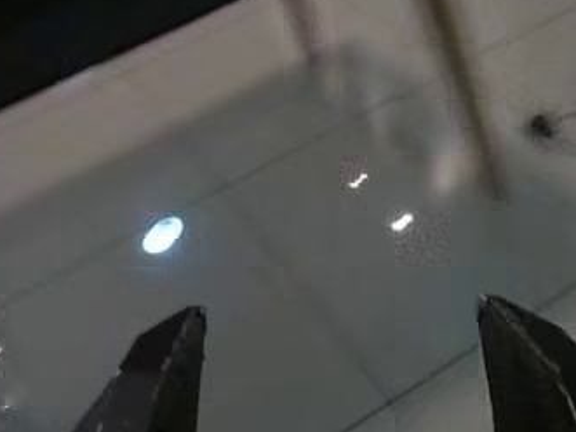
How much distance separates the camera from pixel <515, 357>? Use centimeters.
The depth is 8.9 cm.
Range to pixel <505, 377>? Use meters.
Estimated at 0.098 m.
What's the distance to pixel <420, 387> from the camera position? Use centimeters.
Pixel <420, 387> sits about 95.2 cm away.
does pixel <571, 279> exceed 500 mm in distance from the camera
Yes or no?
Yes
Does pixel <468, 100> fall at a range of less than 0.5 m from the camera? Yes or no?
No
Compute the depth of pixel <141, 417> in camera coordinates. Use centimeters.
It's about 8.1 cm away.
